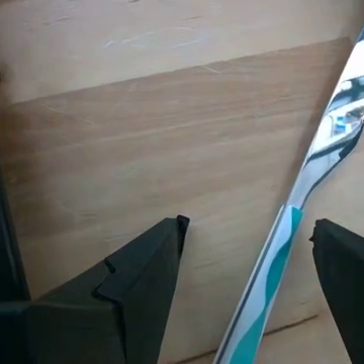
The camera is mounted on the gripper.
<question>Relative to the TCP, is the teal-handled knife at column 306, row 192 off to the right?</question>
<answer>Yes</answer>
